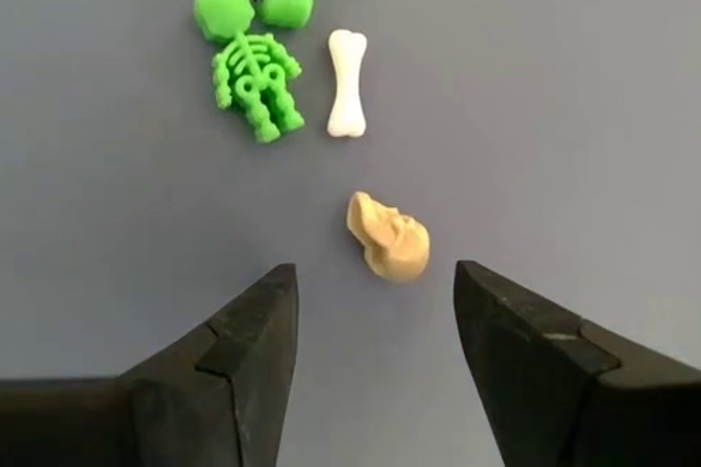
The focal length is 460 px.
| est. length of the tan skull | 2.3 cm. |
| the tan skull_width | 1.6 cm. |
| distance the table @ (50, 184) to the white bone @ (347, 82) | 6.9 cm. |
